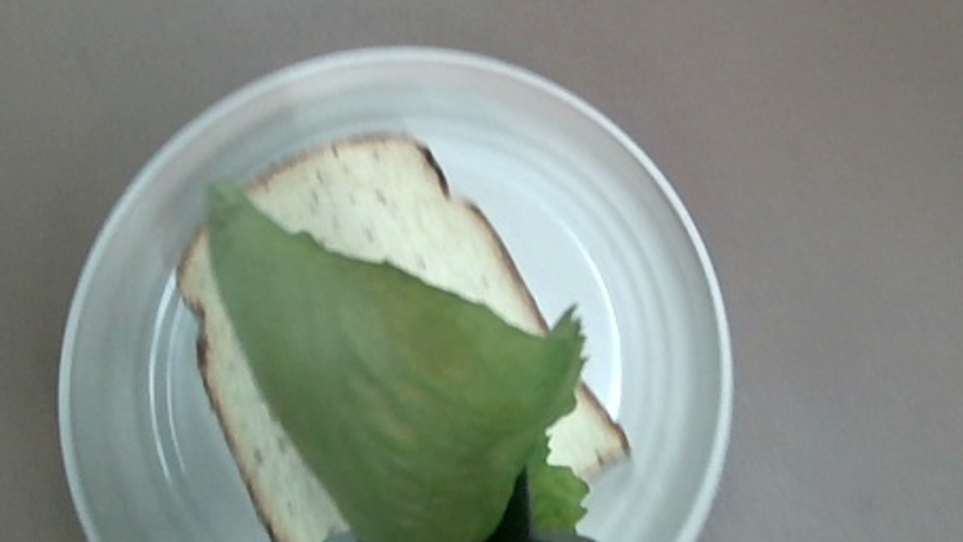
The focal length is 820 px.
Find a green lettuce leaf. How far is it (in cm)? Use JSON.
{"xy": [407, 392], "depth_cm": 12.6}
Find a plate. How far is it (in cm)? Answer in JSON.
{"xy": [600, 233], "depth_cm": 27.1}
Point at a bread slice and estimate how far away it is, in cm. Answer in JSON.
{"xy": [369, 195], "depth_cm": 26.1}
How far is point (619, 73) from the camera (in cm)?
29.7
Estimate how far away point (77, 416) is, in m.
0.234
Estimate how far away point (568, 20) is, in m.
0.300
